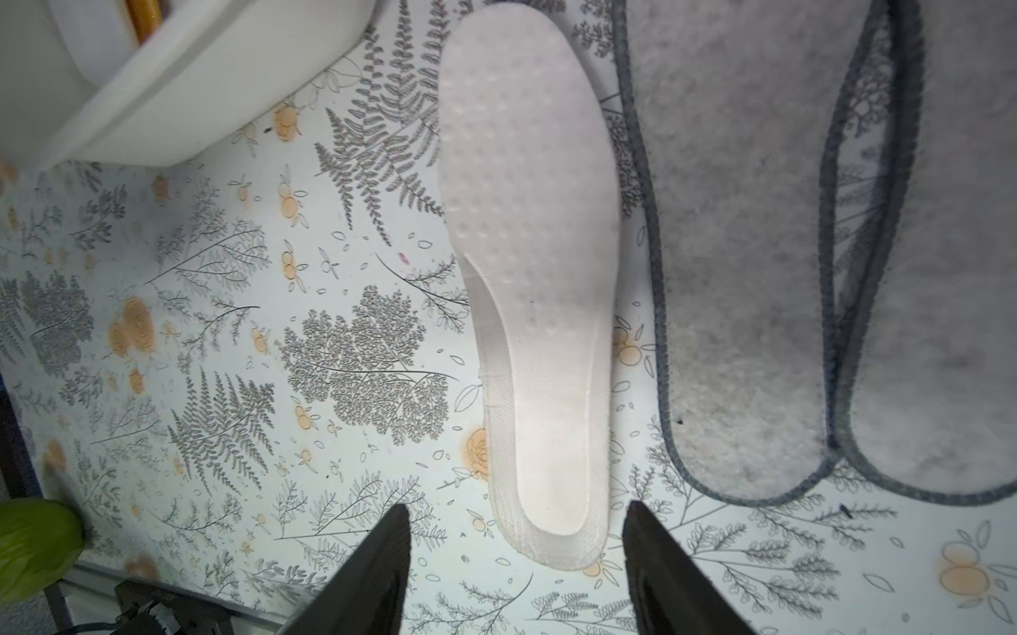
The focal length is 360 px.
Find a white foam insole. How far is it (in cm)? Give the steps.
Location: (528, 219)
Edge pixels: (468, 297), (617, 274)
Apparent size = sqrt((617 - 468)^2 + (297 - 274)^2) = 151 px
Actual size ≈ 7.3 cm
Distance = focal length * actual size / apparent size = 360 * 7.3 / 151 = 17.4 cm
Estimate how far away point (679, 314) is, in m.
0.15
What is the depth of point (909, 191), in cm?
11.5
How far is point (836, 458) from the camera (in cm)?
13.5
